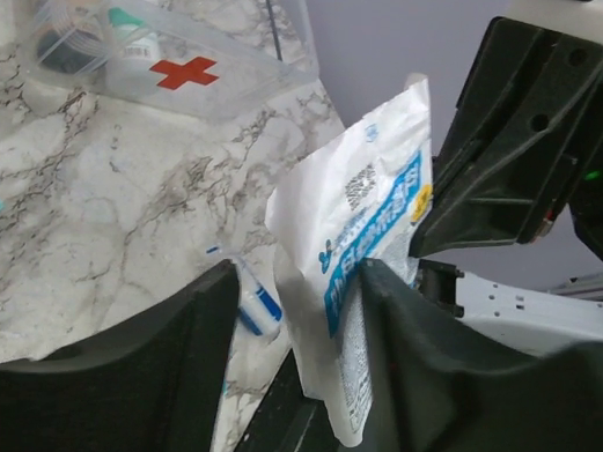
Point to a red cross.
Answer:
[189,73]

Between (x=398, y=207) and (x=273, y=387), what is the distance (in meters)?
0.340

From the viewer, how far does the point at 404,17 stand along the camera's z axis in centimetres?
62.5

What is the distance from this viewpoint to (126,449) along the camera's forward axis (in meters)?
0.067

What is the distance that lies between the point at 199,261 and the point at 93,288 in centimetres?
10.1

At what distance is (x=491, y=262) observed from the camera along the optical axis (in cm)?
74.6

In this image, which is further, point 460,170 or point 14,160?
point 14,160

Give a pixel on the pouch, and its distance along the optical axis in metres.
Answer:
(368,217), 0.146 metres

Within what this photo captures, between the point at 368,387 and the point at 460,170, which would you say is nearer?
the point at 368,387

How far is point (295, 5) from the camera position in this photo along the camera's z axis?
0.437 meters

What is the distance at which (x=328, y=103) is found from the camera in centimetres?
68.1

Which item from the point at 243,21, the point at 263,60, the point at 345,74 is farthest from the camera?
the point at 345,74

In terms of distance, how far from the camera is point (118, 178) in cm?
36.6

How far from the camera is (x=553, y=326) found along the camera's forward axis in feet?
1.454

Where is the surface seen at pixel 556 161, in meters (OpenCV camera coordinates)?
(0.120, -0.030, 0.207)

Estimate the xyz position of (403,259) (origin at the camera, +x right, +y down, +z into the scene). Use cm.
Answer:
(4.0, 1.3, 17.5)

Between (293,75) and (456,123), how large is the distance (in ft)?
0.743

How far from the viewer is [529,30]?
0.203 meters

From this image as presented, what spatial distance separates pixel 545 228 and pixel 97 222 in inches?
11.83
